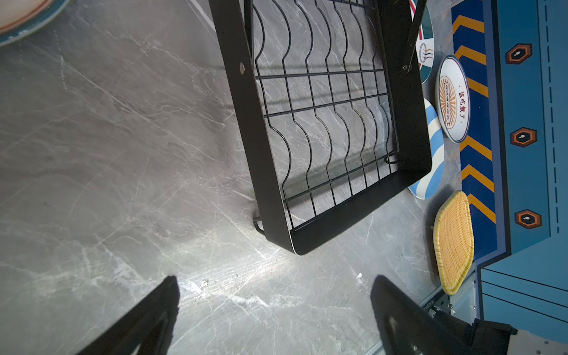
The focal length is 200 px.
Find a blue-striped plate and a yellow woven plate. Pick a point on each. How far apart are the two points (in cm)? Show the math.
Blue-striped plate: at (427, 185), depth ≈ 44.0 cm
Yellow woven plate: at (452, 224), depth ≈ 47.2 cm
Difference across the image ≈ 12.4 cm
Depth difference = 47.2 − 44.0 = 3.2 cm
Straight-line distance = √(difference across the image² + depth difference²) = √(12.4² + 3.2²) = 12.8 cm
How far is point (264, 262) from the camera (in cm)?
23.5
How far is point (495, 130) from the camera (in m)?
0.543
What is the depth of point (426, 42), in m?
0.425
